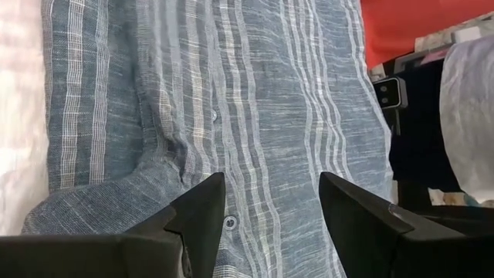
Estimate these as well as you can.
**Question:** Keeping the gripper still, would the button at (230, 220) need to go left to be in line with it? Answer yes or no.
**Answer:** no

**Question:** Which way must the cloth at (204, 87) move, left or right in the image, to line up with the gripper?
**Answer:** right

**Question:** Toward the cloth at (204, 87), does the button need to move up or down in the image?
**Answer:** up

